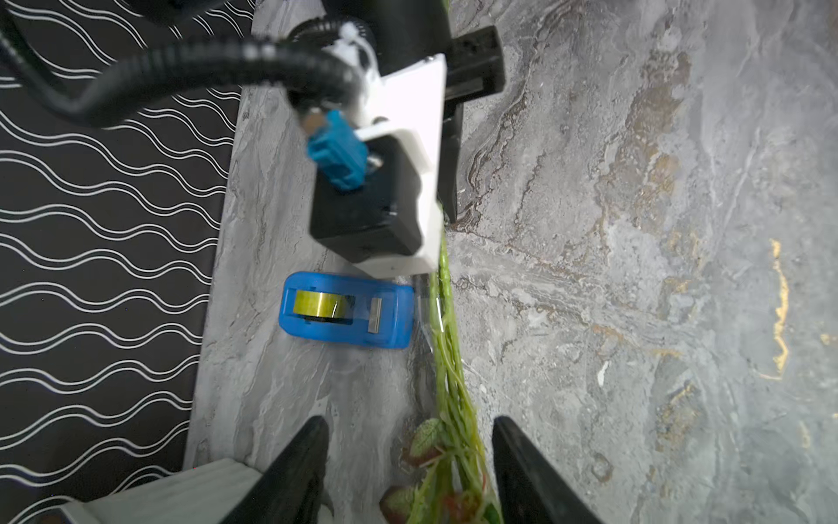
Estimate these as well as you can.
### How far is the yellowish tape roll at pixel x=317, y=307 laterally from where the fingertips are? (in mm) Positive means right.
-76

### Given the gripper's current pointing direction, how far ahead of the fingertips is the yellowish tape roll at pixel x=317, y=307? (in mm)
124

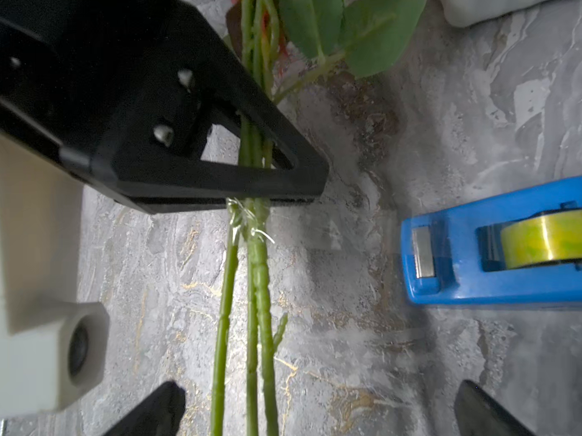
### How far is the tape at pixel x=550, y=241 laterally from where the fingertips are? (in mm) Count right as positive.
99

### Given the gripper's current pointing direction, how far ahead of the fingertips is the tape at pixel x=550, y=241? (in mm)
46

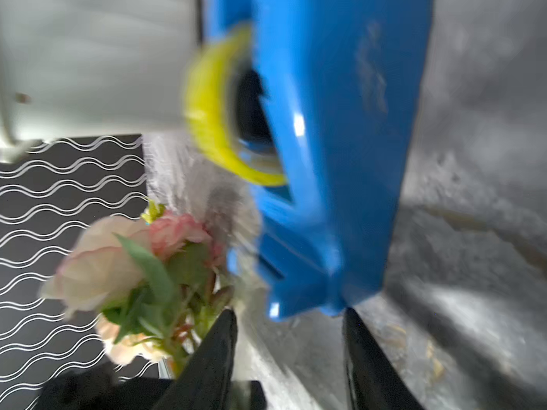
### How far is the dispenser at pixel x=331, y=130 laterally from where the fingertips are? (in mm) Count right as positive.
10

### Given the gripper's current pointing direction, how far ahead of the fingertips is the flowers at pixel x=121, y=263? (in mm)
70

